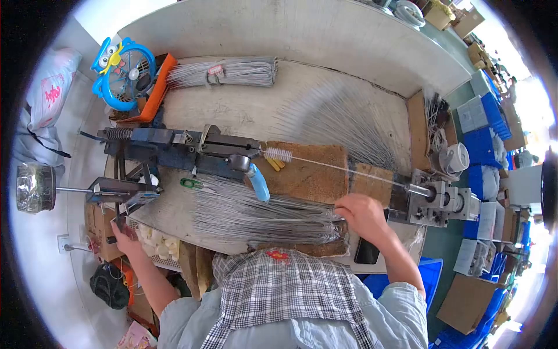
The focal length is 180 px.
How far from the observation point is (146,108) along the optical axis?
36.8 centimetres

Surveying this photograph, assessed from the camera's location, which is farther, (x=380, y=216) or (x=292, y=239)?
(x=292, y=239)

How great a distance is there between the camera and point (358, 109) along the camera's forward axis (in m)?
0.457

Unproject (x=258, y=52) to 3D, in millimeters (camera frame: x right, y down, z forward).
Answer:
(-79, -440, 449)

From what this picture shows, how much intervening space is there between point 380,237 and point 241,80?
521mm

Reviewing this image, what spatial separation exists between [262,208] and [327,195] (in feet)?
0.497

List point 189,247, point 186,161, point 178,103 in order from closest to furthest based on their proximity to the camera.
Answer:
1. point 186,161
2. point 178,103
3. point 189,247

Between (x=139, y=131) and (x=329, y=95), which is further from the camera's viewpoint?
(x=329, y=95)

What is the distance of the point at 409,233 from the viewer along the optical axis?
0.462 m

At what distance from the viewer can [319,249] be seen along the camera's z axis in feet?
1.402

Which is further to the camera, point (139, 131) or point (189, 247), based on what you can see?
point (189, 247)

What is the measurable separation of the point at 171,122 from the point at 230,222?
0.354 metres

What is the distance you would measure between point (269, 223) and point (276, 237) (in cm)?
4.0

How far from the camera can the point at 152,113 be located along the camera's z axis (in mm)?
403

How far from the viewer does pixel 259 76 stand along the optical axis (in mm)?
411

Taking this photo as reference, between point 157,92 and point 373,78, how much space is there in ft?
2.306

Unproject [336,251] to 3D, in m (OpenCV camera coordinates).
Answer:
(0.138, 0.163, 0.431)

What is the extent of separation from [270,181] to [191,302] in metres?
0.308

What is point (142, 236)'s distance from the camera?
600 mm

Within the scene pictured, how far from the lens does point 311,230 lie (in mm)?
413

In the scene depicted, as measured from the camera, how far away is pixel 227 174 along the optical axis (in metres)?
0.420

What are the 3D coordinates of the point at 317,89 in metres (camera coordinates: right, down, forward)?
(0.093, -0.269, 0.423)

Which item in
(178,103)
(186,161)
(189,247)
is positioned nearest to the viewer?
(186,161)
